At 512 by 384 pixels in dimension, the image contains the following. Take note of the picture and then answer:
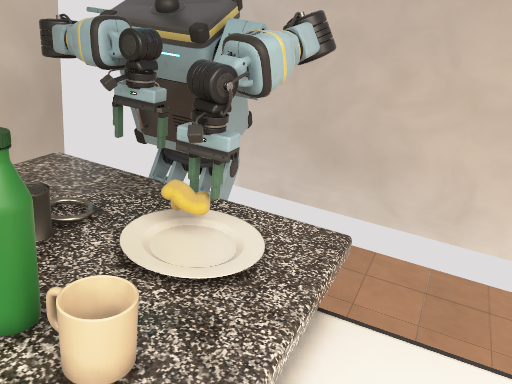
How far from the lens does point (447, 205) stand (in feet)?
9.877

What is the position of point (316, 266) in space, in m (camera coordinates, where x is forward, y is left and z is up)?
(0.843, -0.109, -0.134)

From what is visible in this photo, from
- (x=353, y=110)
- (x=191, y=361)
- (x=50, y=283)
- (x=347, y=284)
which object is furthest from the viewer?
(x=353, y=110)

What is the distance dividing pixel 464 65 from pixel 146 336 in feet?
8.781

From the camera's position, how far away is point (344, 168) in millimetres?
3220

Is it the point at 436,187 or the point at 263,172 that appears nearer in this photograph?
the point at 436,187

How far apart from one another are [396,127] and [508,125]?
24.91 inches

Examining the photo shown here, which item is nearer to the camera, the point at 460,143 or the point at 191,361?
the point at 191,361

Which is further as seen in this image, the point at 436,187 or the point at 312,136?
the point at 312,136

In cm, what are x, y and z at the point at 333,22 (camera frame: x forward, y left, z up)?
(296.0, -49.0, 107.2)

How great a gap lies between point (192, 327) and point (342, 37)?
266.9 cm

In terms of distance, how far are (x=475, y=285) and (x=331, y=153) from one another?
122.1 cm

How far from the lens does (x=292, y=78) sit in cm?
318.0

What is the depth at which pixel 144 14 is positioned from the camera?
4.306 ft

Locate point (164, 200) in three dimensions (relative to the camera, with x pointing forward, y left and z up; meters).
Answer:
(1.035, 0.203, -0.019)

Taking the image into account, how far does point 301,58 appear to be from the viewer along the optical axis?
3.096ft

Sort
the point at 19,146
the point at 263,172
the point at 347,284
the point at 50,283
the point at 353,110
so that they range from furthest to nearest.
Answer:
the point at 263,172 > the point at 353,110 > the point at 347,284 > the point at 19,146 > the point at 50,283

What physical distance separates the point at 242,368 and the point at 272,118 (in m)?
2.843

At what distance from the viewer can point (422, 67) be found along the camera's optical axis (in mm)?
2826

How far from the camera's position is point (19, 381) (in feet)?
1.743

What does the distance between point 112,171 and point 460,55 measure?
232.0 cm

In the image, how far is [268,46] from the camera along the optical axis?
32.82 inches

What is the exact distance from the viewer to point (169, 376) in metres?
0.563
